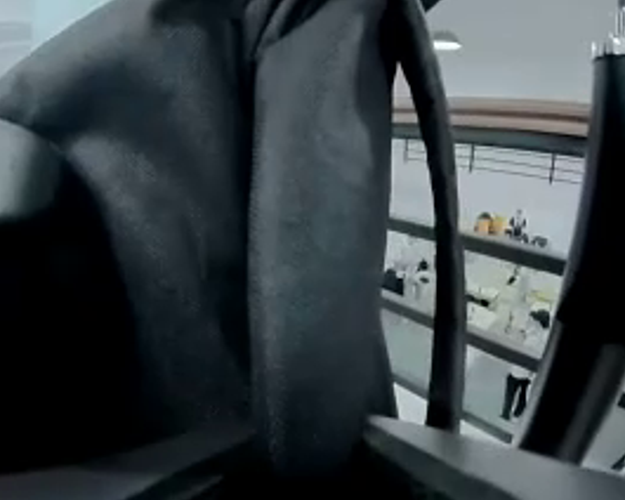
(1) Pixel 529,123: more than 30 cm from the lens or not?
[A] Yes
[B] No
Solution: A
(2) depth from camera for pixel 112,156
[A] 11 cm
[B] 22 cm
[C] 31 cm
[D] 16 cm
Solution: A
(3) Seen from the camera, which is farther off, pixel 154,163 or pixel 442,45?
[A] pixel 442,45
[B] pixel 154,163
Solution: A
(4) Along the viewing direction, how far away is pixel 293,149?
[A] 20 cm
[B] 9 cm
Solution: B
